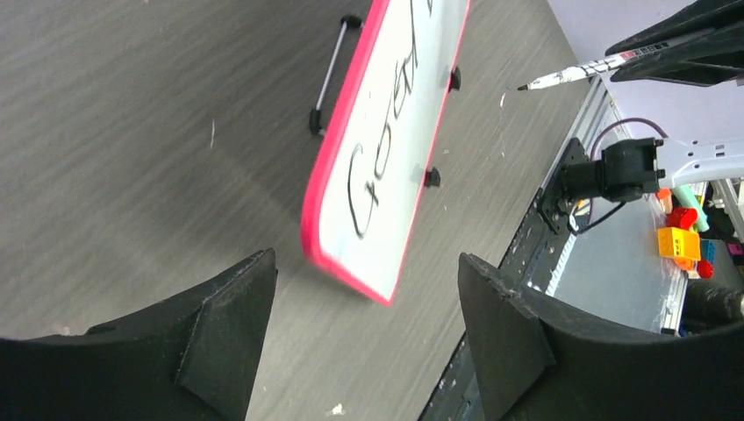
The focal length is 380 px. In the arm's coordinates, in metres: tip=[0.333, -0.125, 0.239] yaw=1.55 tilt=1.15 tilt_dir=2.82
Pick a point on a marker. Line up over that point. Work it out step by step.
Marker: pixel (579, 70)
Where the gripper would land: (336, 261)
Offset right in the picture ~ 0.174 m
Offset up in the picture ~ 0.137 m
Picture right, in the arm's axes = (cos(yaw), sin(yaw)) = (cos(1.55), sin(1.55)) = (0.021, 1.000)
Picture up, in the arm's axes = (-sin(yaw), cos(yaw)) = (-1.000, 0.021)
Move = offset right * picture right + offset up * picture up = 0.174 * (0.021, 1.000) + 0.137 * (-1.000, 0.021) = (-0.133, 0.177) m
Goal = tip + move = (0.333, -0.125) + (-0.133, 0.177) = (0.200, 0.052) m
Length of the move = sqrt((-0.133)**2 + 0.177**2) = 0.221 m
Lined up already (within 0.02 m)? 0.221 >= 0.02, so no
